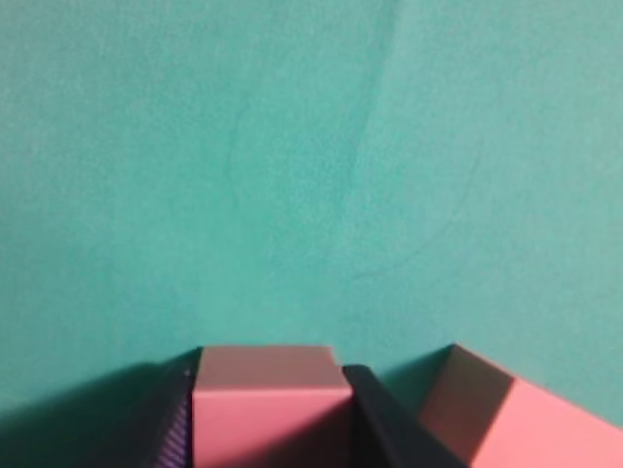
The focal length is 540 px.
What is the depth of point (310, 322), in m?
0.135
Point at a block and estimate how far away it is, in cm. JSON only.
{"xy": [271, 404], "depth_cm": 10.3}
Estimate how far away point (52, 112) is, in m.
0.128
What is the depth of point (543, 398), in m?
0.108
